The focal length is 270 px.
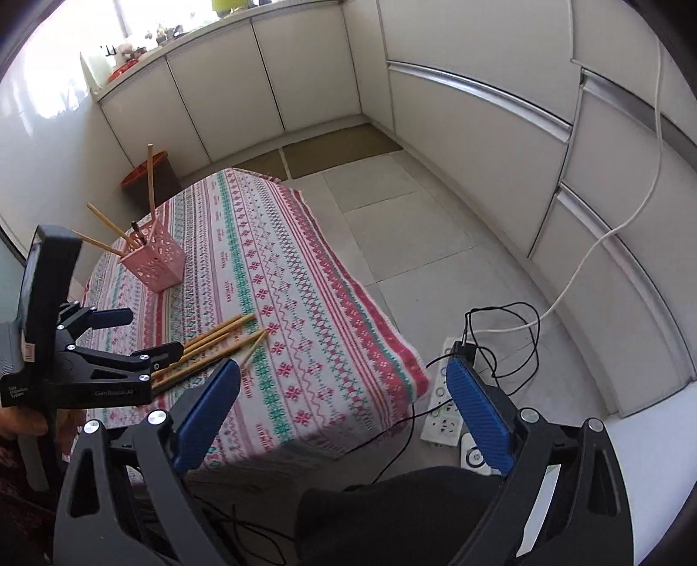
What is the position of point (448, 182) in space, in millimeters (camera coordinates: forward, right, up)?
(787, 343, 344)

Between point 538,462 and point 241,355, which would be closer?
point 538,462

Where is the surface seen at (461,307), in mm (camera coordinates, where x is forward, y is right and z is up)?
(565, 264, -46)

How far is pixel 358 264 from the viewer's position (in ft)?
2.260

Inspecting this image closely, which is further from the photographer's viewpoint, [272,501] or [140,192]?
[140,192]

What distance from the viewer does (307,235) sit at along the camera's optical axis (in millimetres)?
403

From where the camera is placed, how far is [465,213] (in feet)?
2.421

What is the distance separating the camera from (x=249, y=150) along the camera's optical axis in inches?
46.41

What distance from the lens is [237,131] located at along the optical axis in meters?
1.067

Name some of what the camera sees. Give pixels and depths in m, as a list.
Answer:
- holder (155, 261): 0.340 m
- chopsticks (218, 340): 0.310 m
- red-rimmed bin (165, 180): 0.905 m
- white power strip (437, 431): 0.403 m

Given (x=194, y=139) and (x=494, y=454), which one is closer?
(x=494, y=454)

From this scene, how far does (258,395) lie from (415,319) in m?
0.399

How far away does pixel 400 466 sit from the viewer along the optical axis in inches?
15.81

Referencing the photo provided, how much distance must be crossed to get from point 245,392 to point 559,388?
0.587 meters

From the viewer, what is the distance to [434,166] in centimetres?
82.2

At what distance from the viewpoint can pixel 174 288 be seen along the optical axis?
15.25 inches

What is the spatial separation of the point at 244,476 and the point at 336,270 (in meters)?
0.315

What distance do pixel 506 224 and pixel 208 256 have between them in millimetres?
642
